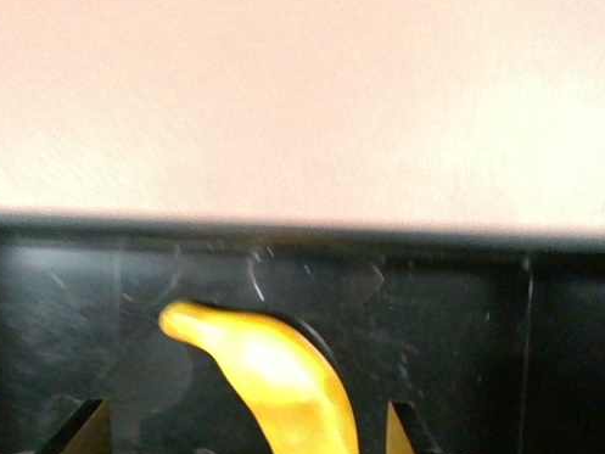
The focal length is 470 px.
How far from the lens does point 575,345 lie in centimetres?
19.0

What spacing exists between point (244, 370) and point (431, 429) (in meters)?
0.094

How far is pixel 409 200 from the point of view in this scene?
0.220 m

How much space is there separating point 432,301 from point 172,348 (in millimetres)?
125

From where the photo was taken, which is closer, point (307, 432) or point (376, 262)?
point (307, 432)

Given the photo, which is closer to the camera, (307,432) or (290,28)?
(307,432)

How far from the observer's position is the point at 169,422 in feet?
0.723

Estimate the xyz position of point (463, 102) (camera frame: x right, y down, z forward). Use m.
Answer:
(0.073, -0.056, 0.220)

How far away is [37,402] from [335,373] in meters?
0.149

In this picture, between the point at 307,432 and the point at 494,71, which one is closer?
the point at 307,432

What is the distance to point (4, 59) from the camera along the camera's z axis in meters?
0.227

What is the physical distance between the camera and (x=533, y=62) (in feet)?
0.721

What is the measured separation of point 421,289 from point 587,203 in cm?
8.3

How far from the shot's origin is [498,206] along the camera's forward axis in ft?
0.719

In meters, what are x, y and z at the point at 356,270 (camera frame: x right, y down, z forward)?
(0.025, 0.020, 0.219)

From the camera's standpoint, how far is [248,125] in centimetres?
22.3

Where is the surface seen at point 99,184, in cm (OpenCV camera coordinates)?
(-9.9, -2.1, 22.5)

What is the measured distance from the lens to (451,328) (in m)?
0.218

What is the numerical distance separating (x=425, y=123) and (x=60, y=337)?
0.202m

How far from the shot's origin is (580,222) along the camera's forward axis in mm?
218

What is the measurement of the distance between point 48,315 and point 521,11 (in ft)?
0.863
